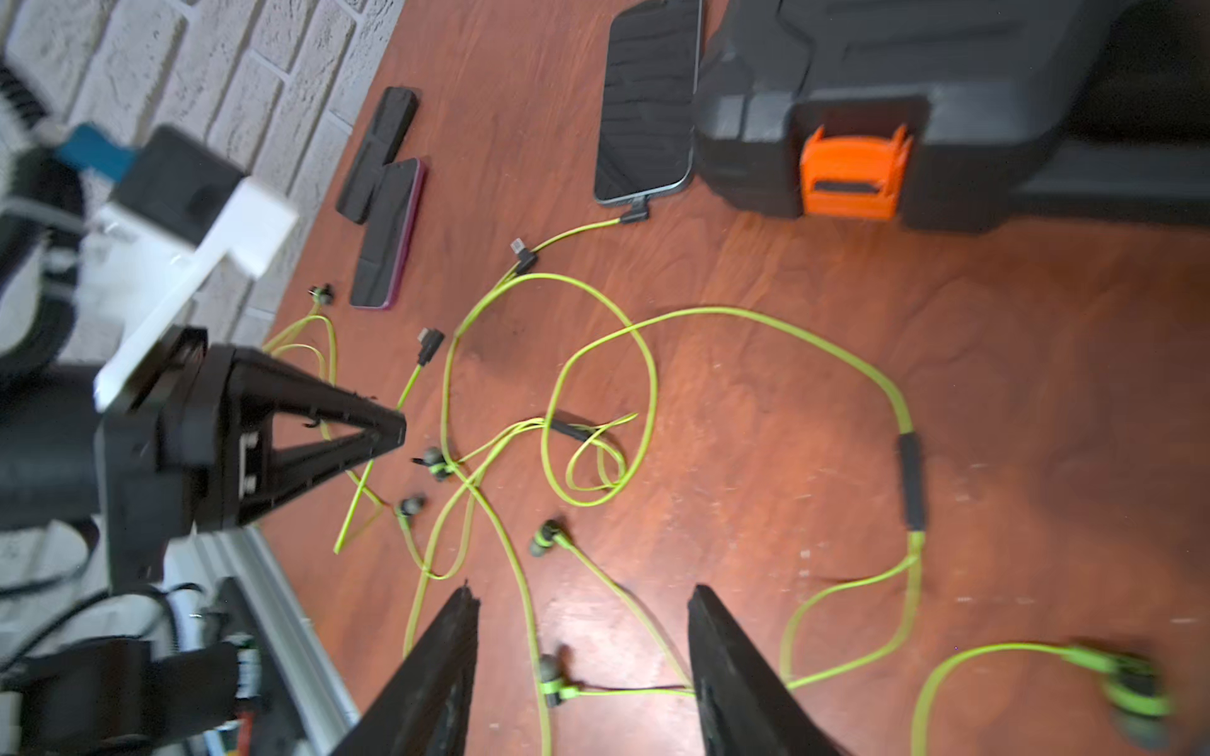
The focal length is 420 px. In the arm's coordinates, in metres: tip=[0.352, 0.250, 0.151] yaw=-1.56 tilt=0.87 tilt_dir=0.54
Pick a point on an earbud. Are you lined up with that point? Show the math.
Earbud: pixel (546, 537)
Where the gripper would land if lowered vertically: (587, 613)
Offset right in the picture ~ -0.101 m
Offset up in the picture ~ -0.001 m
Picture right, in the arm's axes = (cos(yaw), sin(yaw)) = (cos(-1.56), sin(-1.56)) = (0.011, -1.000)
Picture up, in the arm's axes = (-sin(yaw), cos(yaw)) = (1.000, 0.011)
Move = offset right * picture right + offset up * picture up = -0.101 * (0.011, -1.000) + (-0.001) * (1.000, 0.011) = (-0.002, 0.101) m
Target = tip + move = (0.352, 0.250) + (-0.002, 0.101) = (0.350, 0.351) m
Length of the move = sqrt((-0.002)**2 + 0.101**2) = 0.101 m
Lined up (within 0.02 m)? 0.101 >= 0.02, so no
